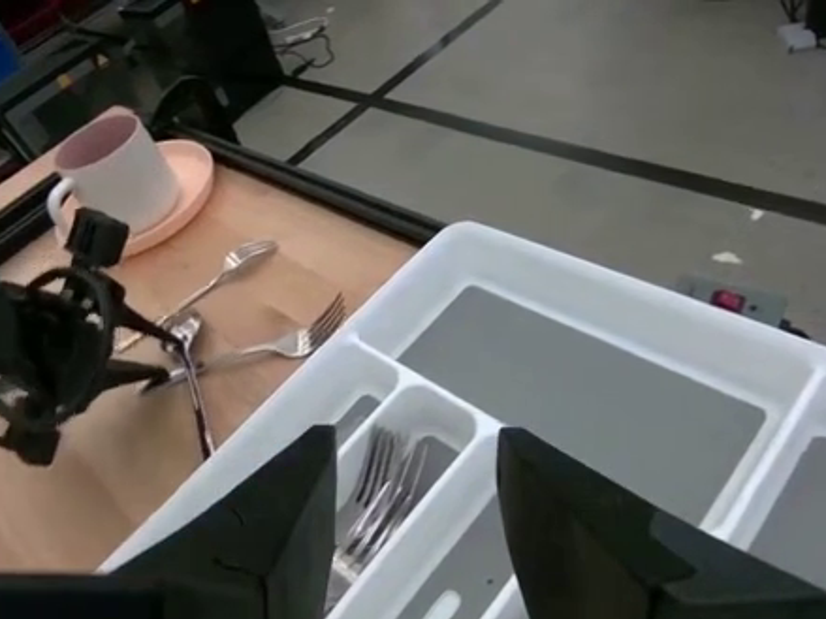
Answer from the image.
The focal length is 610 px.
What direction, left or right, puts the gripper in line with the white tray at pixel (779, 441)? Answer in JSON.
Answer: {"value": "right"}
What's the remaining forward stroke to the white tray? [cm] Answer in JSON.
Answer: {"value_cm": 17.3}
